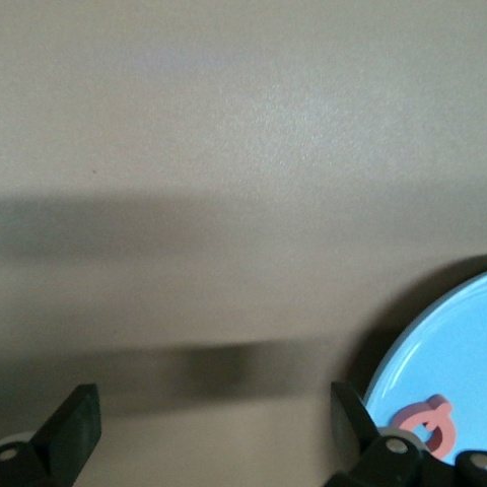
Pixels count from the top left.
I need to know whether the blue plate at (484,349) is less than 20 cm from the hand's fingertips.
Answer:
Yes.
